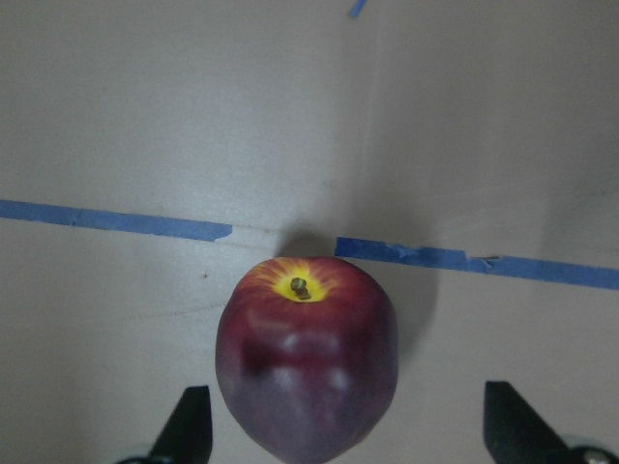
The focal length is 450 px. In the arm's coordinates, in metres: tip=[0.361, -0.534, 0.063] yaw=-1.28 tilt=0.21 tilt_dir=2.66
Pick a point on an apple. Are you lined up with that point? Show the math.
Apple: pixel (306, 350)
Where the gripper would land: (344, 393)
Gap right in the image ≈ -0.013 m
Gap up in the image ≈ 0.017 m
Image right, in the arm's axes = (cos(yaw), sin(yaw)) = (cos(-1.28), sin(-1.28)) = (0.287, -0.958)
Image up, in the arm's axes = (-sin(yaw), cos(yaw)) = (0.958, 0.287)
Move = gap right × image right + gap up × image up = -0.013 × (0.287, -0.958) + 0.017 × (0.958, 0.287) = (0.013, 0.017) m
Target = tip + move = (0.361, -0.534) + (0.013, 0.017) = (0.374, -0.517) m
Distance to move = √(0.013² + 0.017²) = 0.021 m
Lined up (within 0.02 m)? 0.021 ≥ 0.02, so no
